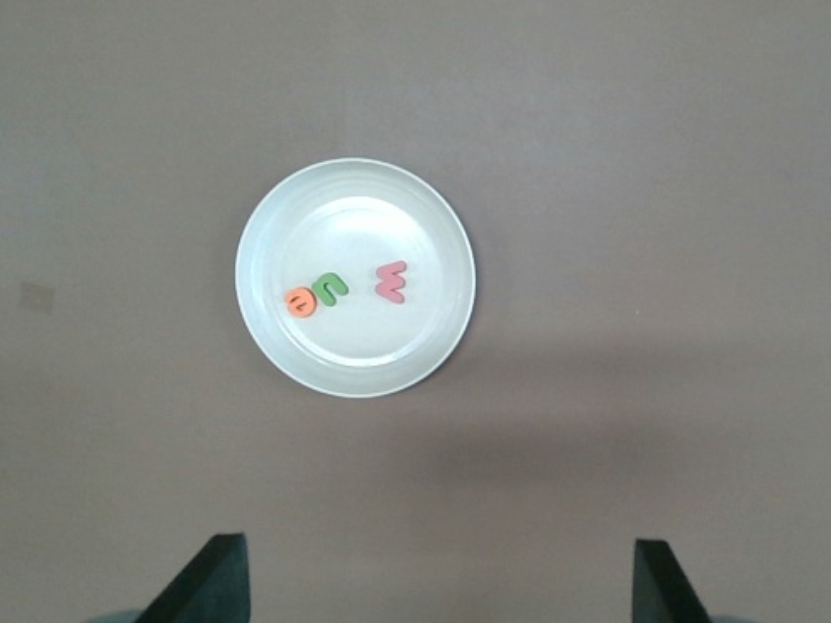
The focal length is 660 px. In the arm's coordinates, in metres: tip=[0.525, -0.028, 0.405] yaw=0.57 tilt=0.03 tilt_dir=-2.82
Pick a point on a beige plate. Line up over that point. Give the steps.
Beige plate: at (359, 359)
Going straight down, the gripper lands at: (486, 331)
Offset right in the picture ≈ -0.110 m
Offset up in the picture ≈ -0.023 m
Picture right, in the arm's axes = (cos(yaw), sin(yaw)) = (cos(0.57), sin(0.57)) = (0.842, 0.540)
Picture up, in the arm's axes = (-sin(yaw), cos(yaw)) = (-0.540, 0.842)
Move = offset right × picture right + offset up × picture up = -0.110 × (0.842, 0.540) + (-0.023) × (-0.540, 0.842) = (-0.080, -0.079) m
New position = tip + move = (0.525, -0.028) + (-0.080, -0.079) = (0.445, -0.107) m
Length of the move = √((-0.080)² + (-0.079)²) = 0.112 m
Already lined up (within 0.02 m)? 0.112 ≥ 0.02, so no
